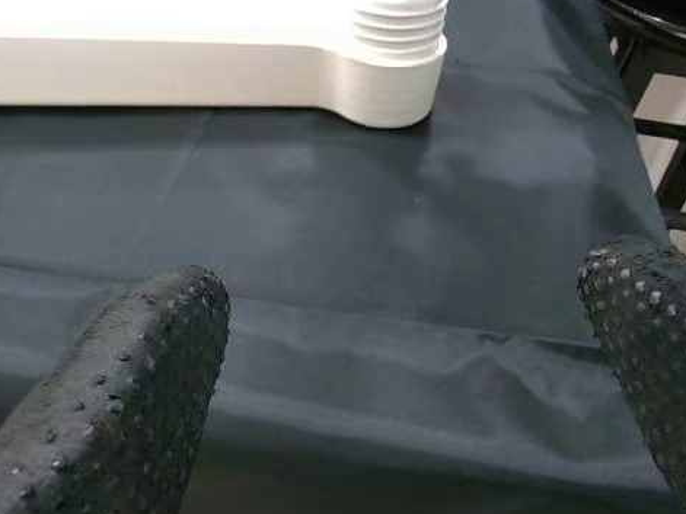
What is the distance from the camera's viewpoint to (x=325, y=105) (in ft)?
0.984

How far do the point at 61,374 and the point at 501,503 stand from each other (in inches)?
6.63

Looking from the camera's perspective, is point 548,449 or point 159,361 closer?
point 159,361

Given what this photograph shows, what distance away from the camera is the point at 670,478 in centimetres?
7.5

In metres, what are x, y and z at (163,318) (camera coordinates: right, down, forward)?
(-0.023, 0.008, 0.079)

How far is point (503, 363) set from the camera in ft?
0.709

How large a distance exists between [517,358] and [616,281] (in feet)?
0.450

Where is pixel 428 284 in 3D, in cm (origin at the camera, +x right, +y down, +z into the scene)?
(3.5, 1.1, 23.7)

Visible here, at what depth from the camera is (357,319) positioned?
0.227 m

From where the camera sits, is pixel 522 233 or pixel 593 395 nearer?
pixel 593 395

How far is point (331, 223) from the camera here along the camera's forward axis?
0.257m

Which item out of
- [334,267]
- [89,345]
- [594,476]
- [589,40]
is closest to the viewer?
[89,345]

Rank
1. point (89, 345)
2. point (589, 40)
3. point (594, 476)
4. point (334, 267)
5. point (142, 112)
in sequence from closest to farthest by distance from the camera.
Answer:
point (89, 345)
point (594, 476)
point (334, 267)
point (142, 112)
point (589, 40)

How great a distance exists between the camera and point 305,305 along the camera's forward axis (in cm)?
23.0

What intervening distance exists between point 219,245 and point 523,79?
218 millimetres

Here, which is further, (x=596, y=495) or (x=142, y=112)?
(x=142, y=112)

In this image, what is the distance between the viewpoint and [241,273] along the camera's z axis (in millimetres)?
239

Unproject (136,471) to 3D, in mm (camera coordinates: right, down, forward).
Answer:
(-23, 24, 68)

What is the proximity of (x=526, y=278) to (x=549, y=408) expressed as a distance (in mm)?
57

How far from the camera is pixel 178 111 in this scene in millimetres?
303

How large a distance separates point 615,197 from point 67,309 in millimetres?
245

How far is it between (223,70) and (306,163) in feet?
0.202

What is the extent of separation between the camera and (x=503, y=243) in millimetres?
252
